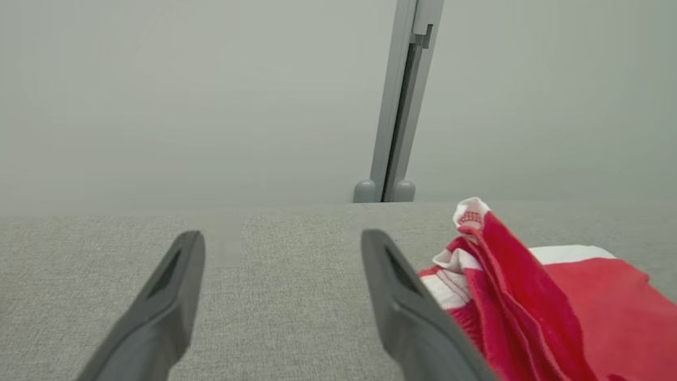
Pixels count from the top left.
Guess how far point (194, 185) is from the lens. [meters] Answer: 0.678 m
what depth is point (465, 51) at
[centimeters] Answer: 66.1 cm
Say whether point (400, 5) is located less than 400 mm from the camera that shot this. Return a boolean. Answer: false
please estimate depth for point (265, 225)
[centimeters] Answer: 34.6 cm
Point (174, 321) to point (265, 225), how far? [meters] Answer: 0.275 m
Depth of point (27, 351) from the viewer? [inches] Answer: 7.7 in
